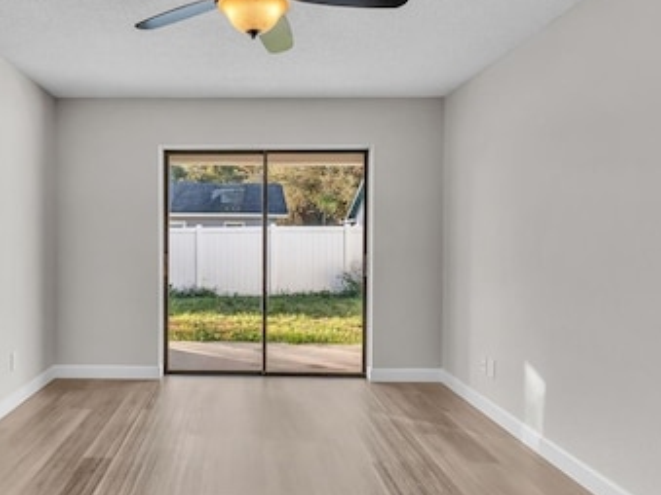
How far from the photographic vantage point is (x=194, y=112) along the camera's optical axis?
4730mm

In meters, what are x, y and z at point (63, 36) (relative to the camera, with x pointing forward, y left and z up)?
(3.13, 1.58, 1.26)

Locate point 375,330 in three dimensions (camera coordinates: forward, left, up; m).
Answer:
(4.99, -0.35, -0.71)

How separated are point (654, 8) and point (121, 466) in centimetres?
323

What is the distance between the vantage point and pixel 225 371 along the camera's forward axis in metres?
4.94

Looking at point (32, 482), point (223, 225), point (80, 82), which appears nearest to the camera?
point (32, 482)

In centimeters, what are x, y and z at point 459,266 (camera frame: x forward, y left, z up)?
(472, -98, -15)

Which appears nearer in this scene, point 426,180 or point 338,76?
point 338,76

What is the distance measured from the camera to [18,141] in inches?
149

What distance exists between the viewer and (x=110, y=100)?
15.1 ft

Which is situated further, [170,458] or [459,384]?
[459,384]

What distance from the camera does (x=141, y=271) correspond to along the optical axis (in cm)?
468

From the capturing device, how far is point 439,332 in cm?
508

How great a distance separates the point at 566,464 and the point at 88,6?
342 centimetres

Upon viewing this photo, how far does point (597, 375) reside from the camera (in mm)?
2953

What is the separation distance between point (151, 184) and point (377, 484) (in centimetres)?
307

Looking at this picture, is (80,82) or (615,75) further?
(80,82)

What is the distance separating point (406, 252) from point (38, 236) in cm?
305

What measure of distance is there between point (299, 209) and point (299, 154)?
18.9 inches

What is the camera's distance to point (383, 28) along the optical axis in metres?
3.30

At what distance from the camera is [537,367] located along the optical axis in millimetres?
3510

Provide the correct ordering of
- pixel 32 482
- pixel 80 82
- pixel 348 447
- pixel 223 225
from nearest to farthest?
pixel 32 482 < pixel 348 447 < pixel 80 82 < pixel 223 225

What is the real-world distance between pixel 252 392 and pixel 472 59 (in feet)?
9.45
